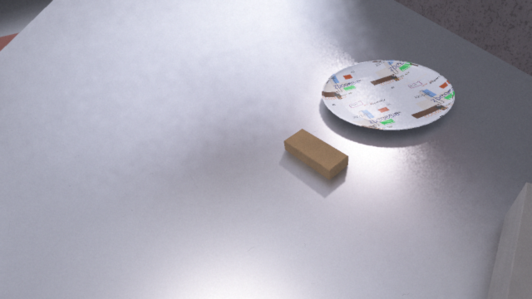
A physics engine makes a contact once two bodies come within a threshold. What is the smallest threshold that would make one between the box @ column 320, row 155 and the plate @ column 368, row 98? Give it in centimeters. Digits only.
5.3

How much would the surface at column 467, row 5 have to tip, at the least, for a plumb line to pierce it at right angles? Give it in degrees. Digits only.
90

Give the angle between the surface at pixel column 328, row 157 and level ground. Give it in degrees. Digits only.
0

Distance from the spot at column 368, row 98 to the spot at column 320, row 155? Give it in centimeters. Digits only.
15.6

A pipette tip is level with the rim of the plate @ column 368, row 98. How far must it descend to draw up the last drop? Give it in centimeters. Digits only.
1.1

